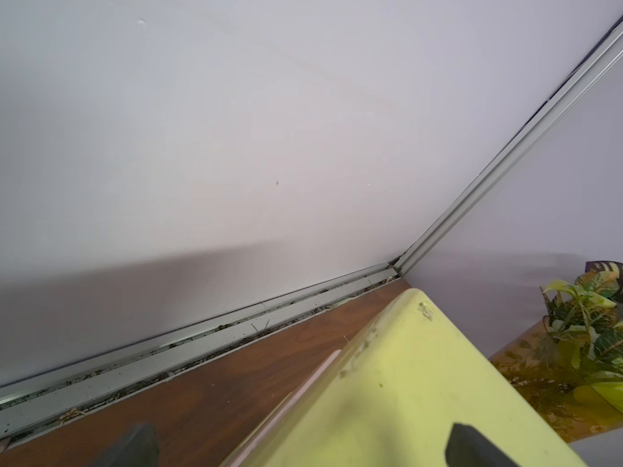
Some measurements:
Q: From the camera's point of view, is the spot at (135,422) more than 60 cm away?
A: No
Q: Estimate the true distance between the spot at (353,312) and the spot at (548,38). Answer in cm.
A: 41.0 cm
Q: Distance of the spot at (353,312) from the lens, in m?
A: 0.509 m
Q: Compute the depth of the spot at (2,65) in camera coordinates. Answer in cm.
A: 11.0 cm
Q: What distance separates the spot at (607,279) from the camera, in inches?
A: 18.8 in
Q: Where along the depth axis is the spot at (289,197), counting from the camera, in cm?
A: 28.7 cm
